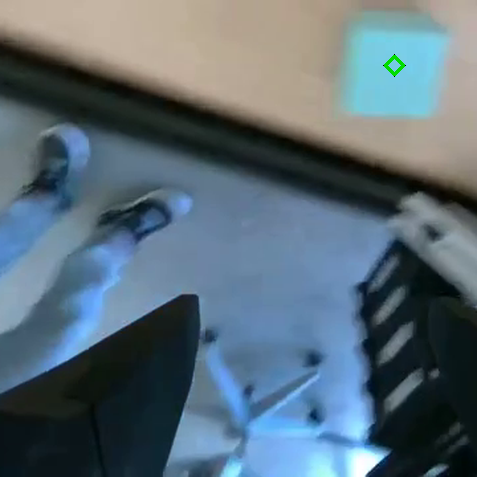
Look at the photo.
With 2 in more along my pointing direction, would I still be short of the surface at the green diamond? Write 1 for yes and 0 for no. 1
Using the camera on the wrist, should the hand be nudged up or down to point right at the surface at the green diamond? up
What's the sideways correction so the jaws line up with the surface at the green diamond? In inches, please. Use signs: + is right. 1
